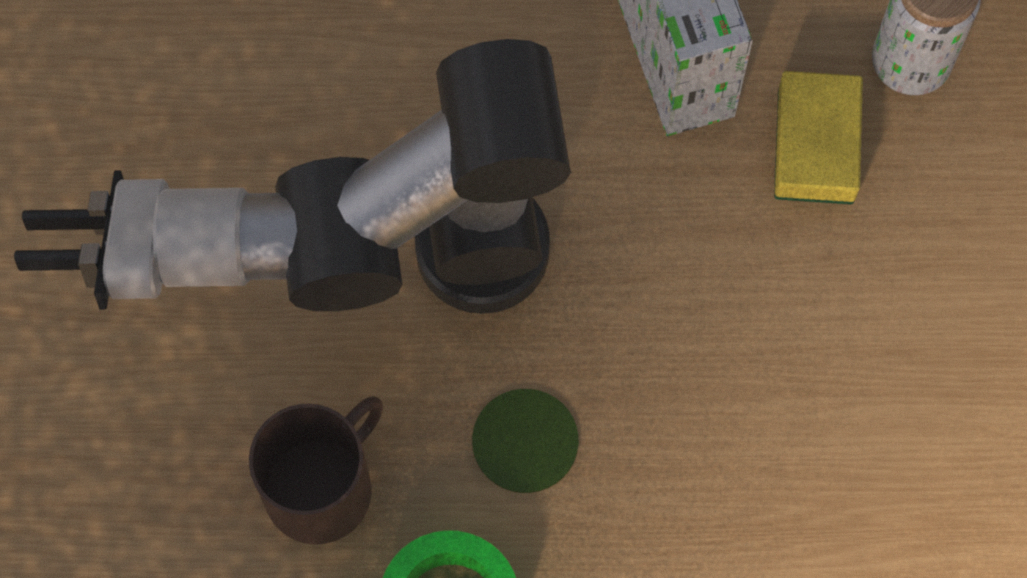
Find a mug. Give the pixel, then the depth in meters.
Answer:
(314, 469), 1.869 meters

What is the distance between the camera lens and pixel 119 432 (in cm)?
188.4

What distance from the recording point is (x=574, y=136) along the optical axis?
77.44 inches

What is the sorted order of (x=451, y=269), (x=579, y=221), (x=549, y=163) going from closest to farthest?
(x=549, y=163) < (x=451, y=269) < (x=579, y=221)

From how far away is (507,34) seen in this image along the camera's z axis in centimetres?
199.8

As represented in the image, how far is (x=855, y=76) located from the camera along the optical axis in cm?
194.6

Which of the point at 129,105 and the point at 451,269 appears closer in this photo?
the point at 451,269

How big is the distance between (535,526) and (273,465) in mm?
220

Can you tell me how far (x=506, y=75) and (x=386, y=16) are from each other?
39.1cm

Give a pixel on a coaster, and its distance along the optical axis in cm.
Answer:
(525,440), 187.7 cm

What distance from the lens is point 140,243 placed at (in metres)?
1.716

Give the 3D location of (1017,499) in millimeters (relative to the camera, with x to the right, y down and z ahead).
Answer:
(412, 173, 1865)

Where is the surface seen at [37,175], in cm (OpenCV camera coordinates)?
(-40.8, -9.7, 195.6)

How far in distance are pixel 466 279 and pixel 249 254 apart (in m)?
0.214

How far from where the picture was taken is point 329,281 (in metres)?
1.693

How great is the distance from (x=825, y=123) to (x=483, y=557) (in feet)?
1.554

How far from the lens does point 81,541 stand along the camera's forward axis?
185.5 centimetres

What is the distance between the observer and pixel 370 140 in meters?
1.966
